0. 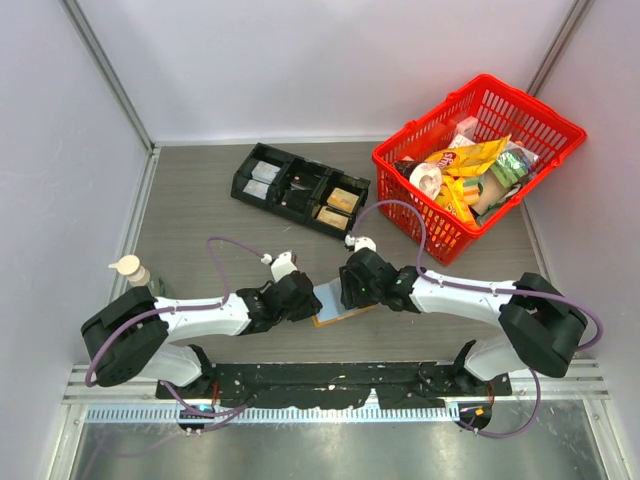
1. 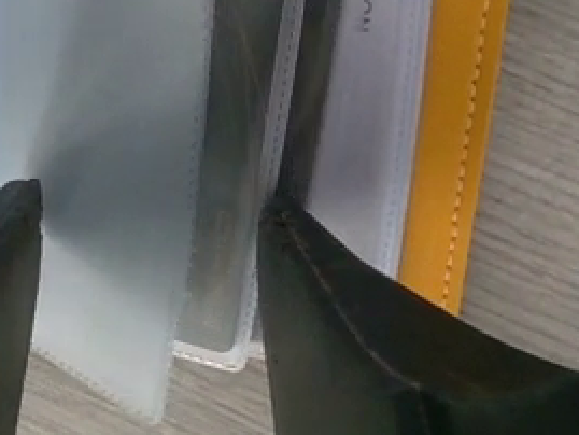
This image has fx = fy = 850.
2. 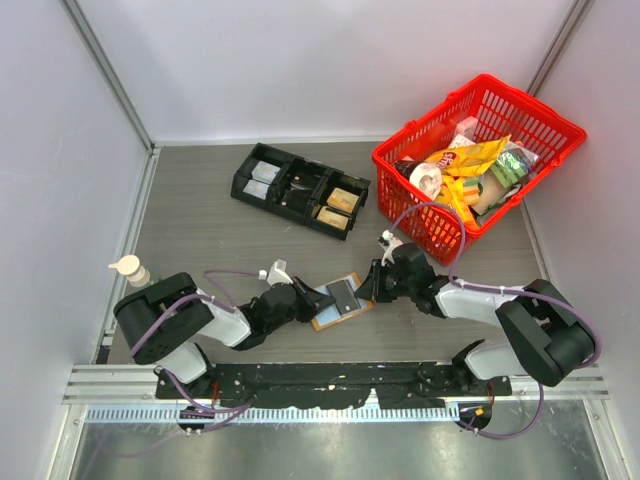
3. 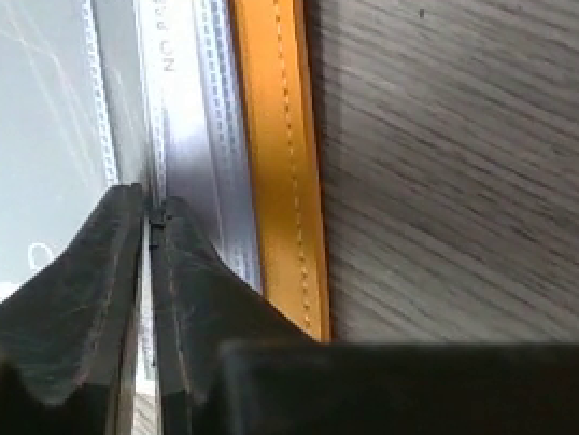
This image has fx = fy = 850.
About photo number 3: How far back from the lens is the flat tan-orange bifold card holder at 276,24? approximately 13.4 cm
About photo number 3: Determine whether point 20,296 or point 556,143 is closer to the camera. point 20,296
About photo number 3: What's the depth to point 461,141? approximately 13.0 cm
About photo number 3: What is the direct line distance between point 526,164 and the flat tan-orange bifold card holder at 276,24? approximately 4.3 cm
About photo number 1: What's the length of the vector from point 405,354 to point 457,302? approximately 8.9 cm
